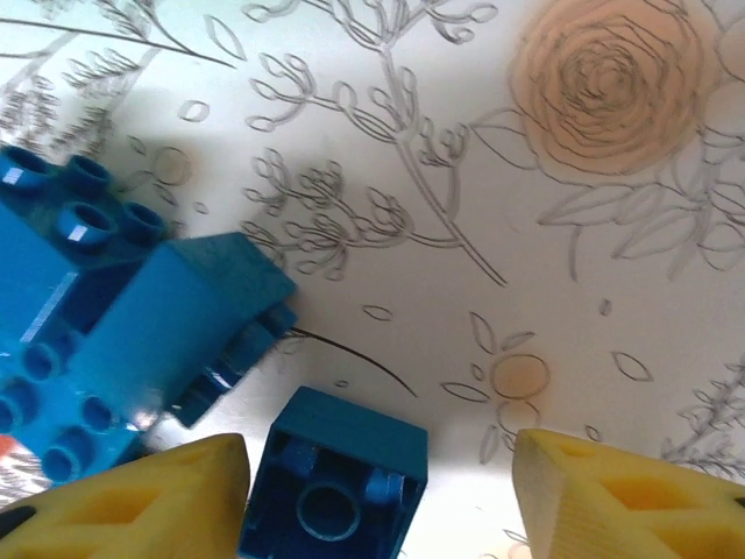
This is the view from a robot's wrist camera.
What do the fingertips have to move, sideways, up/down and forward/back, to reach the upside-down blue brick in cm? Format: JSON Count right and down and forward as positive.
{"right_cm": -0.9, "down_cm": 0.3, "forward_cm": -0.5}
